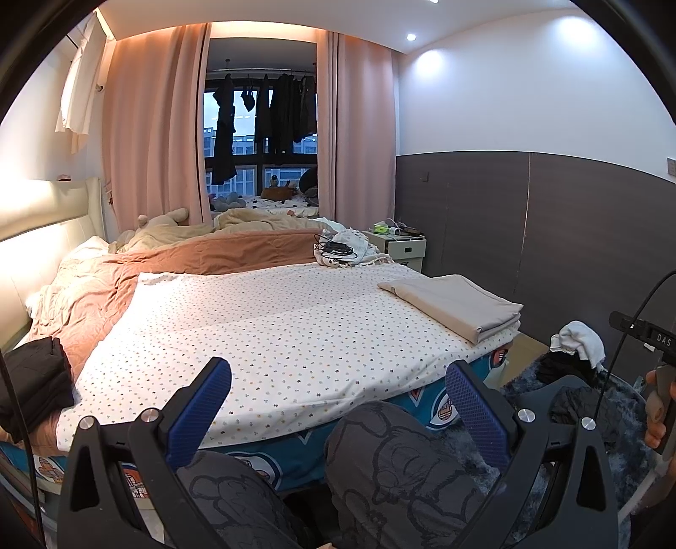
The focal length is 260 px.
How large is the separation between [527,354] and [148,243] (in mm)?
2086

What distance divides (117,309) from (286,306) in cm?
69.1

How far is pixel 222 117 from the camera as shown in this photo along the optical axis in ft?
5.76

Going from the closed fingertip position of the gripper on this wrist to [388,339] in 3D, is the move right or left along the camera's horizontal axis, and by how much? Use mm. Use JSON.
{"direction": "right", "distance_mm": 128}

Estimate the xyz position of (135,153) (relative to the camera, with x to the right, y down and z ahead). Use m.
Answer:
(-1.438, -0.964, 1.273)

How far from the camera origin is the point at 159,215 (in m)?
1.54

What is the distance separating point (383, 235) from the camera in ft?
6.37

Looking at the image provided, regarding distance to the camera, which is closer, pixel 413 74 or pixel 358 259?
pixel 358 259

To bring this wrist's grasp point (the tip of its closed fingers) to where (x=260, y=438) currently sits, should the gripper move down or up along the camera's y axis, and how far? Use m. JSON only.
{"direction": "down", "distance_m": 0.234}

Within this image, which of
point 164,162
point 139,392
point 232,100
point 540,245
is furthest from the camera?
point 232,100

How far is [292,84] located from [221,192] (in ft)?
4.17

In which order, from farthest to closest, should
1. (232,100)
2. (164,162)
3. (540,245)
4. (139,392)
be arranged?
(232,100)
(164,162)
(540,245)
(139,392)

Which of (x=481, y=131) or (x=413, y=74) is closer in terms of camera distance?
(x=481, y=131)

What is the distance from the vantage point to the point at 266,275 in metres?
1.08

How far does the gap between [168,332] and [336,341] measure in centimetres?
48.3

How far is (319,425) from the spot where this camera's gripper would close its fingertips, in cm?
39.2

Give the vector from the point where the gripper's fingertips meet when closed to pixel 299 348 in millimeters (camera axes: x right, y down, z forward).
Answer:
(-80, 103, 444)

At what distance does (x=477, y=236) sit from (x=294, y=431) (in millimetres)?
1690

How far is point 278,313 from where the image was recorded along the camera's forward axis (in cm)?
75.9

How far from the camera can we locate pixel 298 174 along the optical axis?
8.785 feet

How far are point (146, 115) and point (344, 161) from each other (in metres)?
1.63

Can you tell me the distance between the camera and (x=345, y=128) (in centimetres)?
179.2

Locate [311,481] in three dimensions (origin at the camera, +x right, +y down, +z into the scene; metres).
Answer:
(-0.056, 0.452, 0.483)

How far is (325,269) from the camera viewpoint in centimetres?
114.7

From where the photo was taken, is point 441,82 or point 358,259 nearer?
point 358,259

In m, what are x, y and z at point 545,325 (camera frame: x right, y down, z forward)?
(1.260, 0.233, 1.180)

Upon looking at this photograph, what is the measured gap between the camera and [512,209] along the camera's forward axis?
129.7 cm
